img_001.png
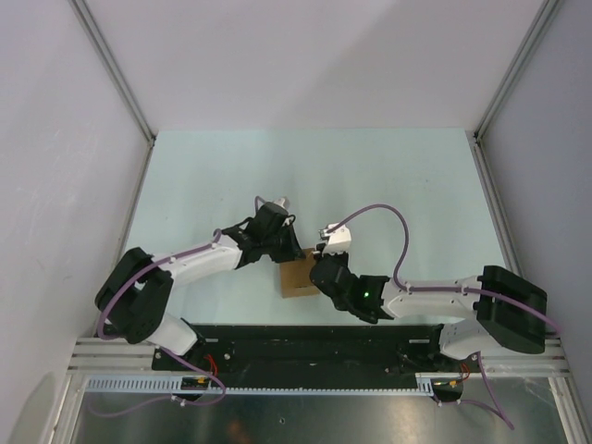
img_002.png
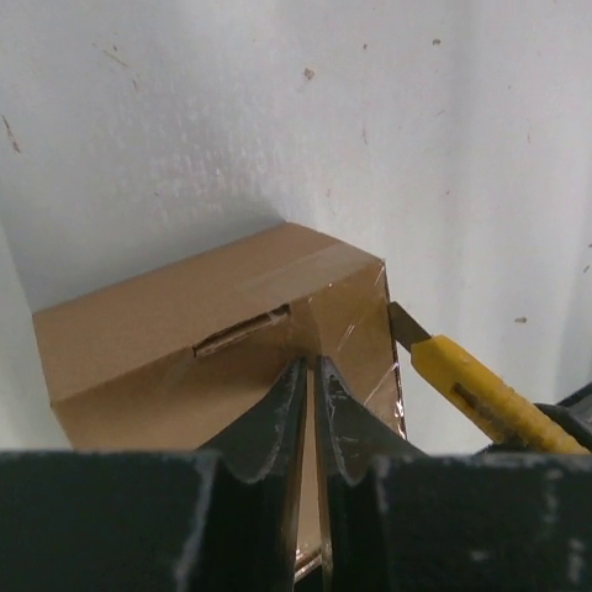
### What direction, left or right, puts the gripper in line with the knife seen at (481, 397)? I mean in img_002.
right

